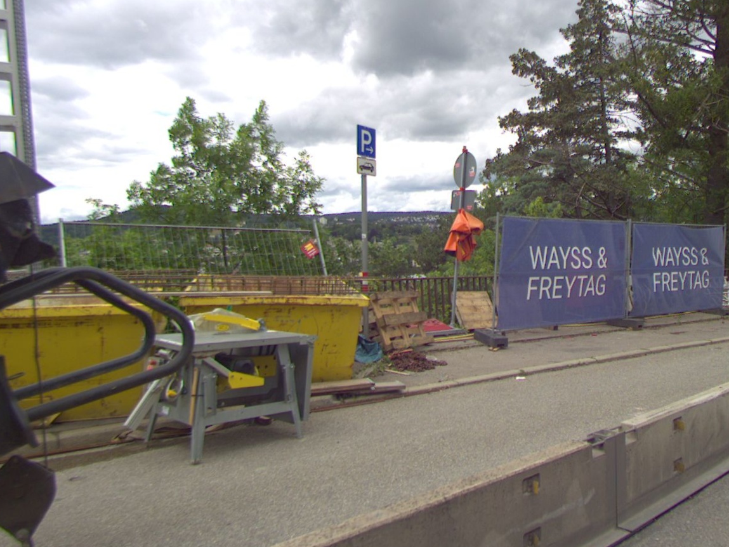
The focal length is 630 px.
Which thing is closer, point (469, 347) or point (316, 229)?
point (469, 347)

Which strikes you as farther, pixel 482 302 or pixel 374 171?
pixel 482 302

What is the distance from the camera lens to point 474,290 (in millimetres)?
12954

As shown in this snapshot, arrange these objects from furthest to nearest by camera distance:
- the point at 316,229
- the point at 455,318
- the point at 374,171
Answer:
the point at 316,229 > the point at 455,318 > the point at 374,171

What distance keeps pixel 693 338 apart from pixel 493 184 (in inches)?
1272

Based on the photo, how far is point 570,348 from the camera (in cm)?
925

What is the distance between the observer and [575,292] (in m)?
10.7

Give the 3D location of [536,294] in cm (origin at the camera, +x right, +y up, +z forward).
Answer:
(286, -34, 1020)

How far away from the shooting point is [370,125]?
8893mm

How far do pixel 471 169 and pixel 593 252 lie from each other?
2.71 m

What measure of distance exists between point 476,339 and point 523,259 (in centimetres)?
146

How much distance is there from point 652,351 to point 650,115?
1081cm

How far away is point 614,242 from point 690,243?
2.51 metres

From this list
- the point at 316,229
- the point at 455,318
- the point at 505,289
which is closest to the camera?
the point at 505,289

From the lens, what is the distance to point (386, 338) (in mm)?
8683

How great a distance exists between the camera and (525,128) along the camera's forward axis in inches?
817

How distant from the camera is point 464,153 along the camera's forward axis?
404 inches

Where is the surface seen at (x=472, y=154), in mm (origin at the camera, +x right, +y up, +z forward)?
(1788, 1890, 10184)

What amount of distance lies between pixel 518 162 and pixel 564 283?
9584 mm

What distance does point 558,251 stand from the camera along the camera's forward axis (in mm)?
10324

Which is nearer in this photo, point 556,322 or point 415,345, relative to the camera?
point 415,345

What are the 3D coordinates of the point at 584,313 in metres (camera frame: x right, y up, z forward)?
(3.95, -0.69, 10.92)

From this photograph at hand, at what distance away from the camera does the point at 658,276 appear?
11874 mm
